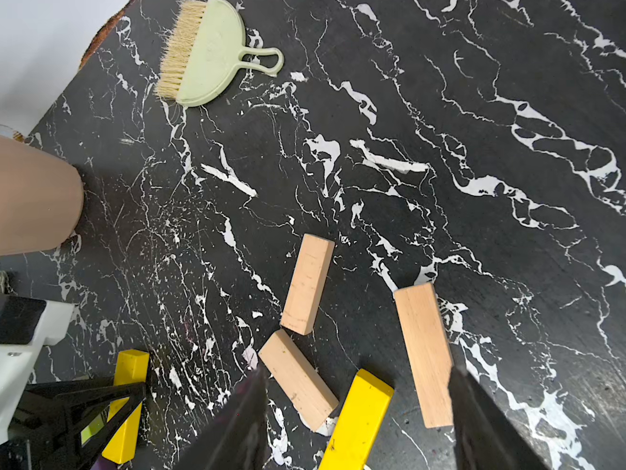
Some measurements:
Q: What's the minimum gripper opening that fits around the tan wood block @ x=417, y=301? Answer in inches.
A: 1.2 inches or so.
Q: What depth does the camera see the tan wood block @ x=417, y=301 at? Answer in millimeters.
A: The camera is 239 millimeters from the tan wood block @ x=417, y=301.
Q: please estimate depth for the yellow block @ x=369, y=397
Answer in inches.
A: It's 9.4 inches away.
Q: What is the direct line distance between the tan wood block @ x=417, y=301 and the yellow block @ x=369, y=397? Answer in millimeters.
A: I'd say 75 millimeters.
